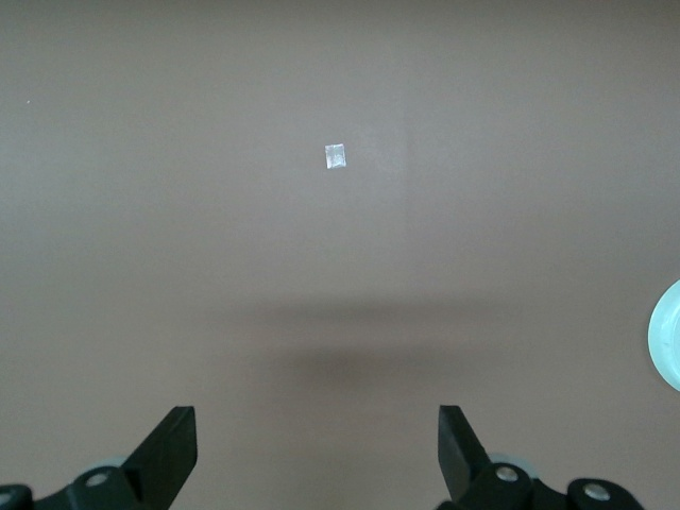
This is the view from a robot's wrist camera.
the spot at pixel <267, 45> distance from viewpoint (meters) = 0.53
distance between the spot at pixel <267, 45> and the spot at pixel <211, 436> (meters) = 0.54
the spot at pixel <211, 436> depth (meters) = 0.59
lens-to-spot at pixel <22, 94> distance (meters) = 0.55
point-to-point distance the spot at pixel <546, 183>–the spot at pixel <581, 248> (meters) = 0.10
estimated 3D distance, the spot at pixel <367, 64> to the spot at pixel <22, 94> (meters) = 0.47
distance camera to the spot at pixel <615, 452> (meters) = 0.56
